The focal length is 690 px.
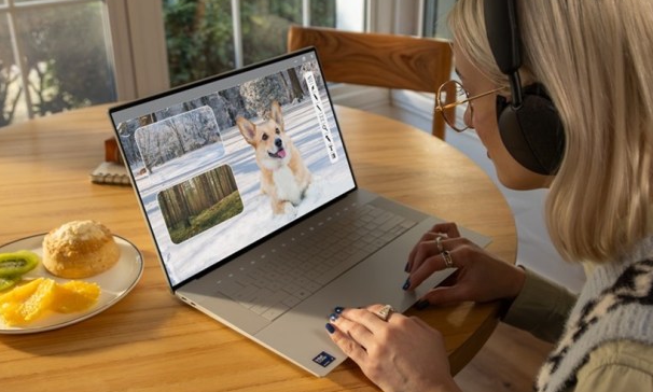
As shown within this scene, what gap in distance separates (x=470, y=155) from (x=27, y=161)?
4.98 feet

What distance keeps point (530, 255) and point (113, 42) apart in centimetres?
150

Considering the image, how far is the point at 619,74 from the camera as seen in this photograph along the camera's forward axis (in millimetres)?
671

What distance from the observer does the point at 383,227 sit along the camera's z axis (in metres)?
1.13

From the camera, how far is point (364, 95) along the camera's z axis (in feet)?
8.42

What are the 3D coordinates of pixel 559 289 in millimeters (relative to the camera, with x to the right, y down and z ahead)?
(364, 145, 1075)

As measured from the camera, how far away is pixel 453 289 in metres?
0.96

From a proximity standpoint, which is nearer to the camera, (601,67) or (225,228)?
(601,67)

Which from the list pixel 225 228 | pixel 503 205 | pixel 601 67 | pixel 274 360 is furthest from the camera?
pixel 503 205

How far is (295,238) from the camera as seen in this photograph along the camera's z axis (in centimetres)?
109

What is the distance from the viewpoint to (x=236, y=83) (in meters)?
1.05

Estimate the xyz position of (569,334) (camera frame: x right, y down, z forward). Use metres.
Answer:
(0.25, 0.14, 0.70)

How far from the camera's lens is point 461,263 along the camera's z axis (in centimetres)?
99

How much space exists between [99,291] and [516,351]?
1.52 metres

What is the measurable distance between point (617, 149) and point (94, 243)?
0.72 metres

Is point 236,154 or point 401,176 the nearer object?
point 236,154

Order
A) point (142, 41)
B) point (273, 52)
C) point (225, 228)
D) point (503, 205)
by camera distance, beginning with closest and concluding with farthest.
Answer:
point (225, 228) < point (503, 205) < point (142, 41) < point (273, 52)

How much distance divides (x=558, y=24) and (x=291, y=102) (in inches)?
21.2

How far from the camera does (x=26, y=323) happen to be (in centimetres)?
91

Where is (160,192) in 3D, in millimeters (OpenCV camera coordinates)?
(-222, -6, 947)

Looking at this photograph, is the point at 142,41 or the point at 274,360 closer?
the point at 274,360

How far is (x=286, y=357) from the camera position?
0.85m

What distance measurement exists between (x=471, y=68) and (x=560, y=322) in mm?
452
